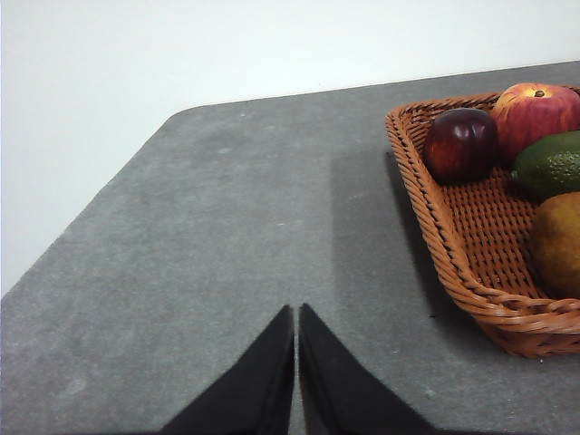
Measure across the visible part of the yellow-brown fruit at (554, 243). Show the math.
Real span ≈ 6.0 cm
Opposite edges: (554, 197), (554, 292)
Apparent span = 292 − 197 = 95 px
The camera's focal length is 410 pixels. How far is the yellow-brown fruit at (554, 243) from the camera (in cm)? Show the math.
Distance from the camera = focal length × real span ÷ apparent span = 410 × 6.0 ÷ 95 = 25.9 cm
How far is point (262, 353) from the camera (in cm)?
9.2
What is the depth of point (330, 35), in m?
0.66
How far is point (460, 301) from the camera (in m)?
0.20
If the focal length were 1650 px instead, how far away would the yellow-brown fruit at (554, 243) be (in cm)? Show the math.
Distance from the camera = focal length × real span ÷ apparent span = 1650 × 6.0 ÷ 95 = 104.2 cm
